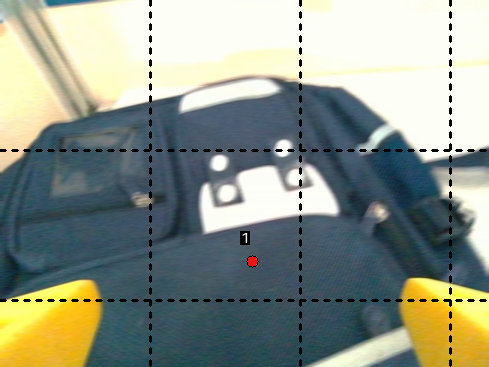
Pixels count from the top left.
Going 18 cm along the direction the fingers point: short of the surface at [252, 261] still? no
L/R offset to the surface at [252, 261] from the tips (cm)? 0.3 right
